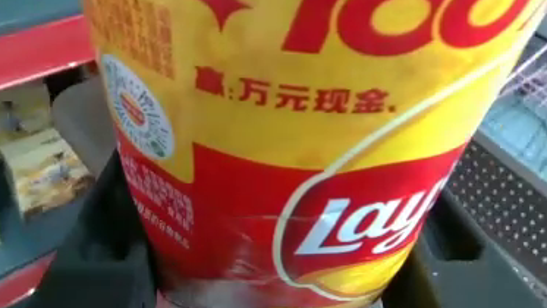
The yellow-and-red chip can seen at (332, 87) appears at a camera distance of 4.9 centimeters.
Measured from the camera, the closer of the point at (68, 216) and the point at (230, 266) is the point at (230, 266).
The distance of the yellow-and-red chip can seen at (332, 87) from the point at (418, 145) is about 1.6 centimeters.
